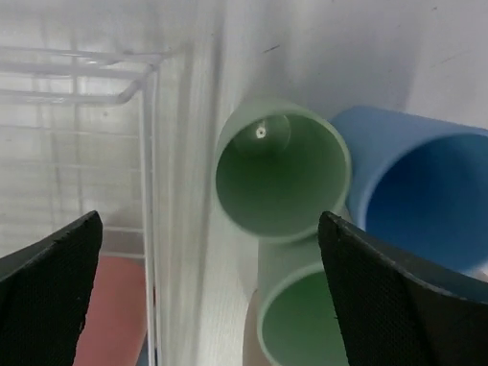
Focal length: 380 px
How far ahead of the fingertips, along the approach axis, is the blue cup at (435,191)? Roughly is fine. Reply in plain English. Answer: It's 7 centimeters.
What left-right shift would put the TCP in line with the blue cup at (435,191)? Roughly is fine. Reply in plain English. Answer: Estimate: 15 centimeters right.
